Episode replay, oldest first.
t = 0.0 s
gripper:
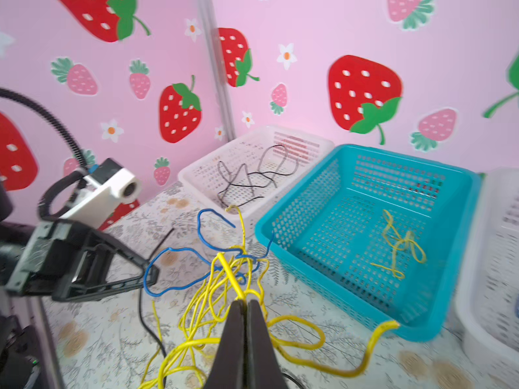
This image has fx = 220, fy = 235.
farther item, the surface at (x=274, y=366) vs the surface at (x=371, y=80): surface at (x=371, y=80)
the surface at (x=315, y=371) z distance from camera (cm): 31.9
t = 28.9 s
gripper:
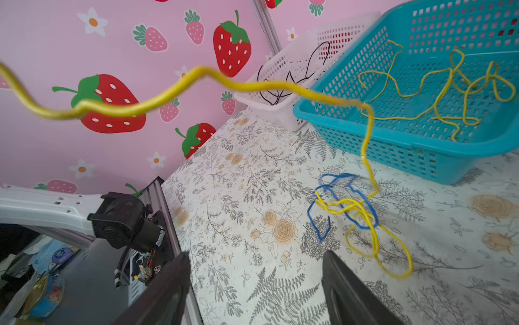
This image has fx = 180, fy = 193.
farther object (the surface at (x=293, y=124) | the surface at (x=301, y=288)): surface at (x=293, y=124)
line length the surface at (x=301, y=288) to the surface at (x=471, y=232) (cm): 20.1
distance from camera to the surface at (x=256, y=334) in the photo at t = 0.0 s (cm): 7.4
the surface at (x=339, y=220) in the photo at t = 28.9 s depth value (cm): 27.6
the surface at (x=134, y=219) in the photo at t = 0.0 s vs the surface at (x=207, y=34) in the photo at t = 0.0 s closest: surface at (x=134, y=219) in the photo at t = 0.0 s
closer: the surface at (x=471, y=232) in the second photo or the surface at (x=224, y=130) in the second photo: surface at (x=471, y=232) in the second photo
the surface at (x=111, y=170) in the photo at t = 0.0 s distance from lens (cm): 24.4
